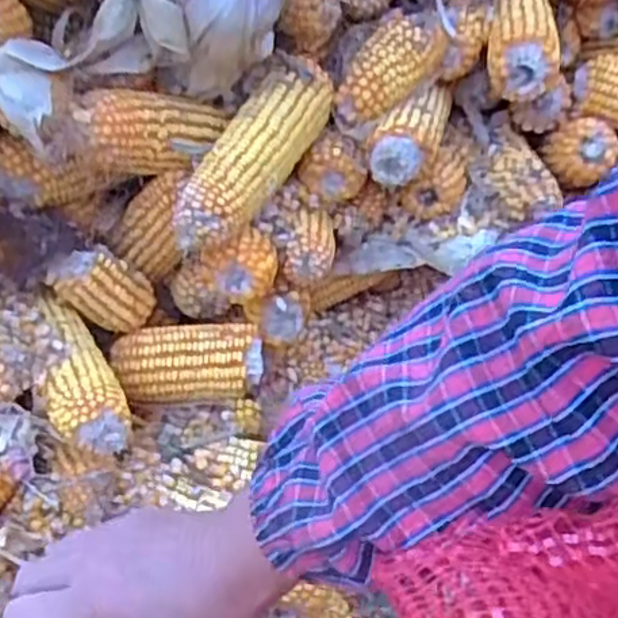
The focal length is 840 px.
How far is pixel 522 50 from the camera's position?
0.577m

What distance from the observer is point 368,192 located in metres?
0.636

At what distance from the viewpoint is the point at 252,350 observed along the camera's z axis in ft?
1.855

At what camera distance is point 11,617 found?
1.264ft

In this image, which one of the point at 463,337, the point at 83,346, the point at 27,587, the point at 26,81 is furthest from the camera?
the point at 83,346

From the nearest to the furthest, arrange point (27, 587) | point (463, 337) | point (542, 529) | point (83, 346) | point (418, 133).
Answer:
point (542, 529) → point (463, 337) → point (27, 587) → point (83, 346) → point (418, 133)

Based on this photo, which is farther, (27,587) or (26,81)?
(26,81)

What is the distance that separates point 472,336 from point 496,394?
0.023 m

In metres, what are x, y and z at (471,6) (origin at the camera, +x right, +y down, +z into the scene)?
(0.117, -0.217, 0.635)

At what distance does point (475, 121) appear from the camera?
0.673m

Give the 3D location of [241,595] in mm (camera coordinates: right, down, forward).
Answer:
(-31, 130, 374)

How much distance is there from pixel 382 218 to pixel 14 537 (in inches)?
13.63

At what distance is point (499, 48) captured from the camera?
587 millimetres

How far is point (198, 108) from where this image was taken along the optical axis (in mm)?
566

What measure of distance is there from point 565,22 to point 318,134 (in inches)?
8.61

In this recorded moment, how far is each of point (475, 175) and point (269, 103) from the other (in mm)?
183

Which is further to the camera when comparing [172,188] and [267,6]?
[172,188]

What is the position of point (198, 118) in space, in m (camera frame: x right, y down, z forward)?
(-0.072, -0.123, 0.561)

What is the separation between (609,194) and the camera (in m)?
0.288

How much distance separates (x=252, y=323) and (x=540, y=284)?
0.320 m

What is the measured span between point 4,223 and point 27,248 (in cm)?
1.9

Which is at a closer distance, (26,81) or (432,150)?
(26,81)

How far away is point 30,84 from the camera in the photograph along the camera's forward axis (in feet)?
1.531
